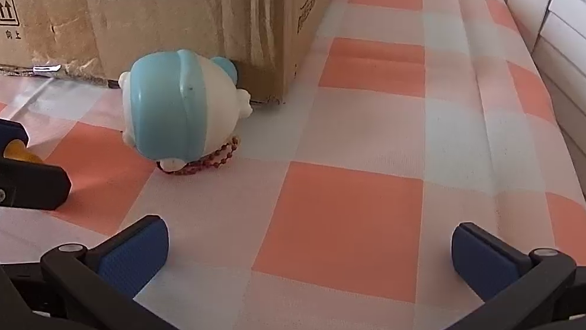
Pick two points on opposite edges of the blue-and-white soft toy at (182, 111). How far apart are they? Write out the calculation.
Real size ≈ 4.5 cm
Opposite edges: (153, 53), (205, 155)
Apparent size = √((205 − 153)² + (155 − 53)²) = 114 px
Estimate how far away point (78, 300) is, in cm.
6.6
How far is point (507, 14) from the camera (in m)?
0.323
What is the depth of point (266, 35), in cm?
18.5
